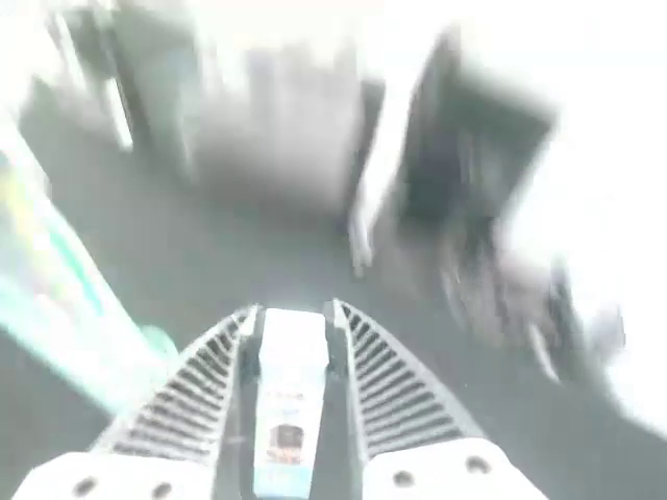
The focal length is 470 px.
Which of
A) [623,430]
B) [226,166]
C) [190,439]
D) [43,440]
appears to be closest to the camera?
[190,439]

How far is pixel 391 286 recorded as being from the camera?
52.0 cm

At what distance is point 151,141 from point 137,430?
586 mm

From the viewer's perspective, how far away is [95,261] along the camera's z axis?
1.458 ft

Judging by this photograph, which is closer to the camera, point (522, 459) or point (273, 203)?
point (522, 459)

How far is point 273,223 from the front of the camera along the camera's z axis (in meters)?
0.553

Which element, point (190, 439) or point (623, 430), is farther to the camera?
point (623, 430)

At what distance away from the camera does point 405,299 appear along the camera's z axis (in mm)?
511

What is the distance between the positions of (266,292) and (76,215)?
0.209m

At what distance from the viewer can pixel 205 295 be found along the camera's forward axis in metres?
0.448

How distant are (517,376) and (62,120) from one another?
2.000 ft

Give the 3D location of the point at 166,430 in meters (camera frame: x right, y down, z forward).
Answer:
(-0.029, 0.034, 0.086)

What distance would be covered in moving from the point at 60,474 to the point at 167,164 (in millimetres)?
554

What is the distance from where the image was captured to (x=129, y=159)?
575mm

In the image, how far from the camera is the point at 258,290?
1.541ft

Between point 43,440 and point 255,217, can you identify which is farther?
point 255,217

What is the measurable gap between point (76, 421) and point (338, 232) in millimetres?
332

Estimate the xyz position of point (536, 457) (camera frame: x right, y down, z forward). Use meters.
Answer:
(0.177, 0.183, 0.404)

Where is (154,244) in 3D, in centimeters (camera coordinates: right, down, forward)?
(-17.5, 0.1, 48.0)

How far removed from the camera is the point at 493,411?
430 millimetres

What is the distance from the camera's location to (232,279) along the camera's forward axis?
1.547 ft

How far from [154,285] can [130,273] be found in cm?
2.6

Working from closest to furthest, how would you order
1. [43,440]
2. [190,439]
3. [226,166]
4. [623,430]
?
1. [190,439]
2. [43,440]
3. [623,430]
4. [226,166]
